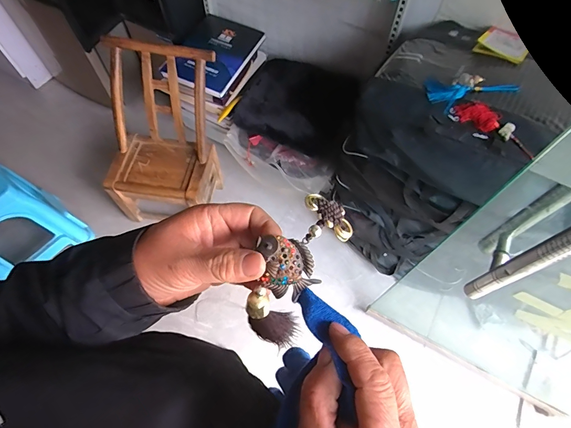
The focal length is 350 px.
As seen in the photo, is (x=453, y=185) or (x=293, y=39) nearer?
(x=453, y=185)

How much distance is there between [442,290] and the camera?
154.6cm

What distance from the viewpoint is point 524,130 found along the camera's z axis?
35.90 inches

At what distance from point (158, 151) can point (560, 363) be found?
1838 mm

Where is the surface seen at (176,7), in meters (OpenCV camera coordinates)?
(-0.521, -0.991, 1.657)

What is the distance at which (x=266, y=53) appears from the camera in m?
1.741

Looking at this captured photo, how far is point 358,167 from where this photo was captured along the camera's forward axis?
51.33 inches

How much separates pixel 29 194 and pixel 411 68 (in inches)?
58.09

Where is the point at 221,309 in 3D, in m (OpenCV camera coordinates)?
(-0.281, 0.417, 1.515)

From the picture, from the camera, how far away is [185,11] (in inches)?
66.39

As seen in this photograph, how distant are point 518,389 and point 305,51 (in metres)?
1.748

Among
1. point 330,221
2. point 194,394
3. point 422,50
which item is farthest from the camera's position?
point 422,50

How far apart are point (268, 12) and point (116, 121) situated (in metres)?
0.872

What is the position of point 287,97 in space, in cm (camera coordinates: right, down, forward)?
(0.8, -52.0, 154.8)

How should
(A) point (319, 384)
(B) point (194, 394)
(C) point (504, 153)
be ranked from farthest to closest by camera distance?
(C) point (504, 153)
(B) point (194, 394)
(A) point (319, 384)

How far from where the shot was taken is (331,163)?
1548 millimetres

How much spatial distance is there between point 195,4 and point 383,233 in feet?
4.591

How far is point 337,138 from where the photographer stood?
147.4 centimetres

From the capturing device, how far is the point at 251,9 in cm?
165.8

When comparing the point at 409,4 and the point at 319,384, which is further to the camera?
the point at 409,4

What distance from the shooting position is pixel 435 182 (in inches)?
42.13

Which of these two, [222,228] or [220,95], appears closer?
[222,228]

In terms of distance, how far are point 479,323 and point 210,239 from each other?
160.3cm
